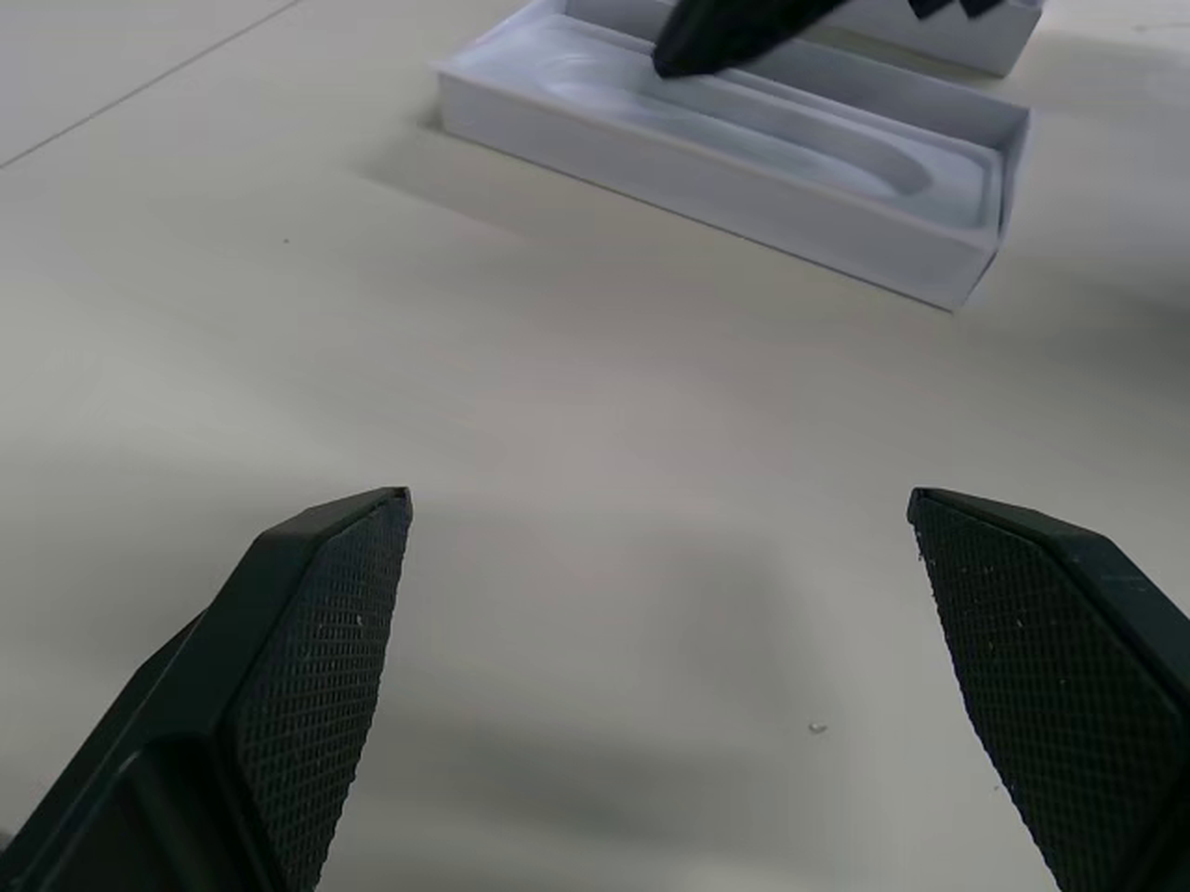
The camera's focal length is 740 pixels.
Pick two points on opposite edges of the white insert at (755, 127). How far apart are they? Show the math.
Actual size ~ 18.4 cm
Edges: (488, 33), (1008, 217)
Apparent size = sqrt((1008 - 488)**2 + (217 - 33)**2) = 552 px
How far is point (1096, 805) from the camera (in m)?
0.06
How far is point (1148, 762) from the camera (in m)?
0.06
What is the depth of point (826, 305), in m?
0.20
